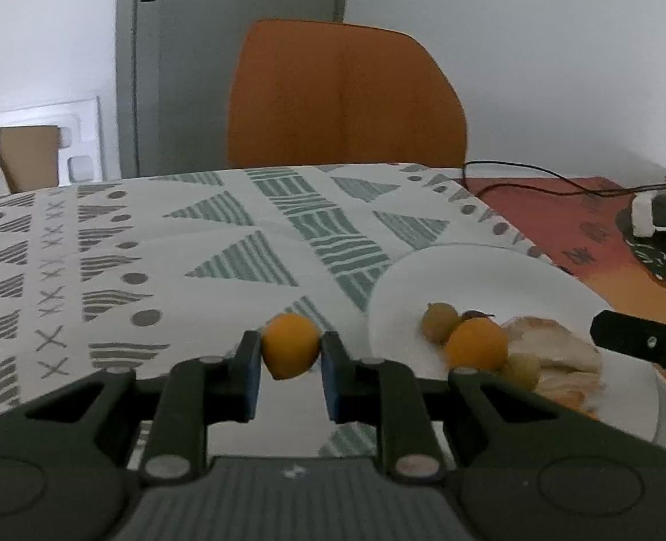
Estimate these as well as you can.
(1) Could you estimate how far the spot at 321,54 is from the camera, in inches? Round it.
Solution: The spot at 321,54 sits about 27 inches away.
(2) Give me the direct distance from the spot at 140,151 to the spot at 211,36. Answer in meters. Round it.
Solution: Estimated: 0.51 meters.
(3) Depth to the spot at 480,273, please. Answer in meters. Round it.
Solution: I'd say 0.31 meters.
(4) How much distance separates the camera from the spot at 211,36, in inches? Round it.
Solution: It's roughly 53 inches from the lens.
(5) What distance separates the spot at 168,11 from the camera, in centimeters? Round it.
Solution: About 121 centimeters from the camera.
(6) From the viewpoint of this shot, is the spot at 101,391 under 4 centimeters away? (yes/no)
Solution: no
